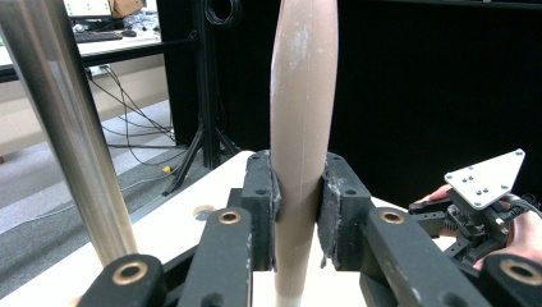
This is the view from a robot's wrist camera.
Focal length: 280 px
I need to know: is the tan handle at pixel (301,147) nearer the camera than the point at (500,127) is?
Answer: Yes.
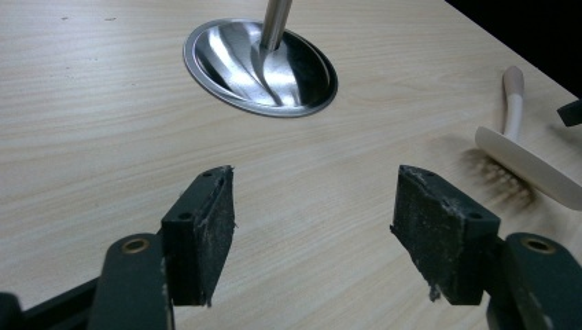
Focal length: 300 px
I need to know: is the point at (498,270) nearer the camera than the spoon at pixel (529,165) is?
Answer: Yes.
